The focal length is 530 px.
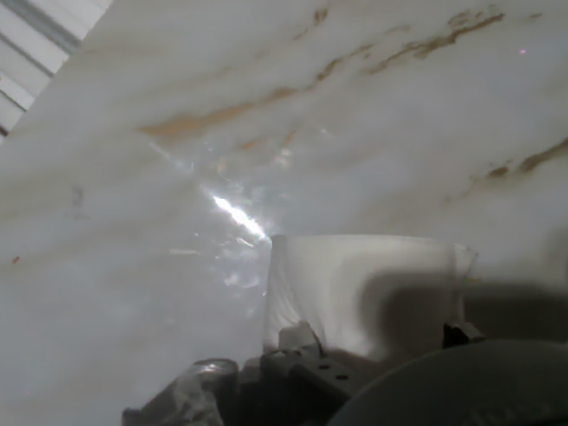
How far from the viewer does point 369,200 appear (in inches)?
12.49

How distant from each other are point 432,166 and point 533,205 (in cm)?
6.2

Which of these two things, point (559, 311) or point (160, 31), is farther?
point (160, 31)

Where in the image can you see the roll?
(360, 290)

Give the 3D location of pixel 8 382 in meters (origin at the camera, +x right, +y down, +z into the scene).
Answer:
(-0.161, 0.099, 0.313)

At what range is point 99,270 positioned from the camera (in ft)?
1.041

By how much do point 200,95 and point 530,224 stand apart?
210 mm

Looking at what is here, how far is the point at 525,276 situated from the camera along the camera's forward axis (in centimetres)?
31.2

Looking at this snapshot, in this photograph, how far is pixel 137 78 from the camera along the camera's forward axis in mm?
328

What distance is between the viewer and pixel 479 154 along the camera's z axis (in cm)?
31.9

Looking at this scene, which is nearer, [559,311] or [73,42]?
[559,311]

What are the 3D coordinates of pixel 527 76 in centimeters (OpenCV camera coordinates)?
(14.5, -8.1, 32.2)

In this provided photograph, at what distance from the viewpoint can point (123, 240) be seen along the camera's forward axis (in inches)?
12.55

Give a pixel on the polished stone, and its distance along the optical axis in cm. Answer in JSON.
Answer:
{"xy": [189, 154], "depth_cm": 32.2}

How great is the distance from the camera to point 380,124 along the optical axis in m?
0.321

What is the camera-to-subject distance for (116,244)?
12.54 inches

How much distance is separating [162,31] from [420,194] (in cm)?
18.6

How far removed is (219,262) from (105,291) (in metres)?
0.069
